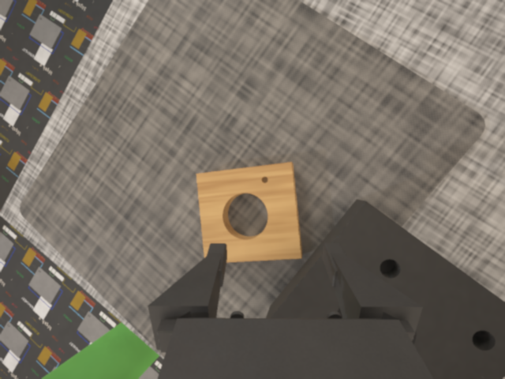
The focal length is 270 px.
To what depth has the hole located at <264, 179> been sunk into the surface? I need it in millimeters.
6

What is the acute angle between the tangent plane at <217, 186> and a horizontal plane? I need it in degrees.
0

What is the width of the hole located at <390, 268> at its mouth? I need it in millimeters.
12

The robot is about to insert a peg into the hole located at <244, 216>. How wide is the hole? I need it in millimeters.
36

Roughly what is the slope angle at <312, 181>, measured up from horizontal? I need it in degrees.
0

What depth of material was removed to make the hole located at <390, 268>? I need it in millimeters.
13

